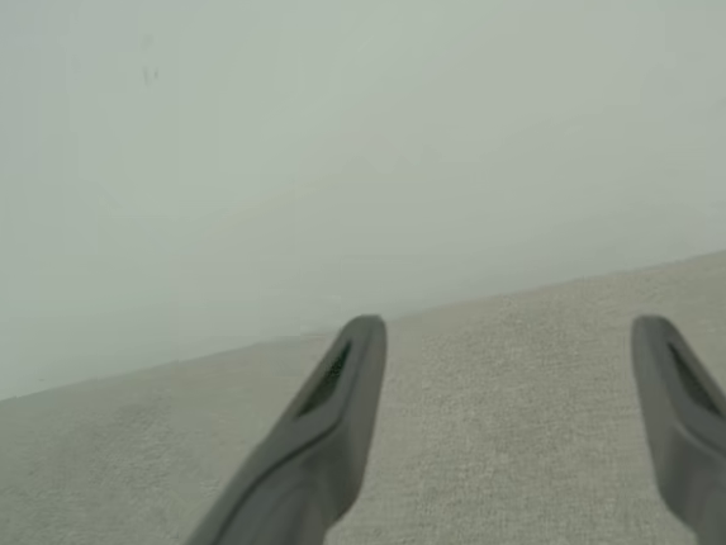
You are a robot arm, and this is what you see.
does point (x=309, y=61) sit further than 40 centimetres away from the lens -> yes
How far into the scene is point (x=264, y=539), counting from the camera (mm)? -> 72 millimetres
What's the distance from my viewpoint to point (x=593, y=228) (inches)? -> 25 inches
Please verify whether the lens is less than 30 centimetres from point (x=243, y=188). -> no
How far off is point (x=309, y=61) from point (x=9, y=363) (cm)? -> 61 centimetres
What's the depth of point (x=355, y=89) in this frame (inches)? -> 25 inches
